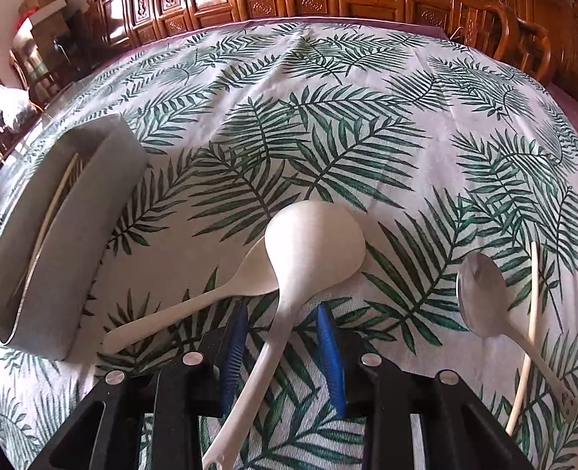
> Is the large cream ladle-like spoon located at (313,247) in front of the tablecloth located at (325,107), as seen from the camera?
Yes
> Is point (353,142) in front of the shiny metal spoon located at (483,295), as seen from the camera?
No
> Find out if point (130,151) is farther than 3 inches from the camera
Yes
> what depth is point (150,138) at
0.23 meters
